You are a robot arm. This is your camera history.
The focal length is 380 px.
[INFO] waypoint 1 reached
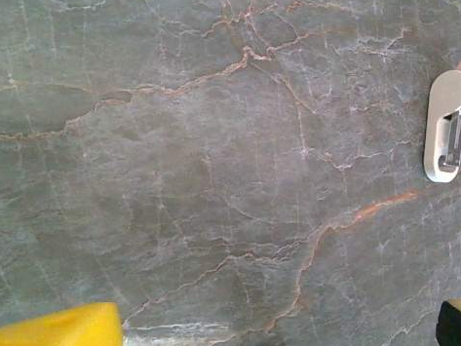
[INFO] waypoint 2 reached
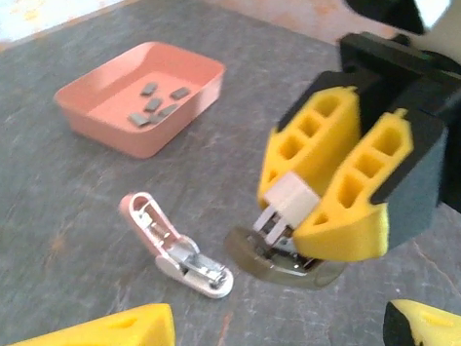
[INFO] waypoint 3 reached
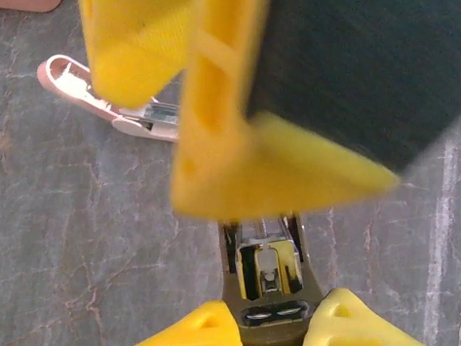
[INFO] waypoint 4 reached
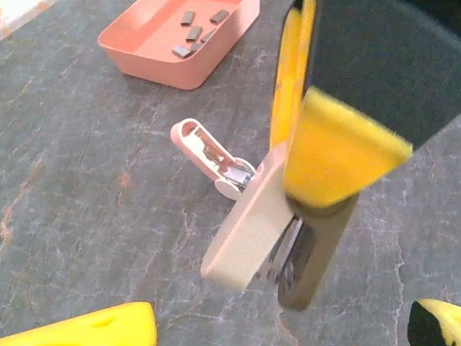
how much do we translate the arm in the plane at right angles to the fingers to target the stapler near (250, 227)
left by 0.9 centimetres; up by 0.0 centimetres
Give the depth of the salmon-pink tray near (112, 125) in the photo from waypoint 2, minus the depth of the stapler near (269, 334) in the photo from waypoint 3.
32.3 centimetres
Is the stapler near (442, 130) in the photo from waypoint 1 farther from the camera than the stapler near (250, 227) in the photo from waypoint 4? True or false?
true
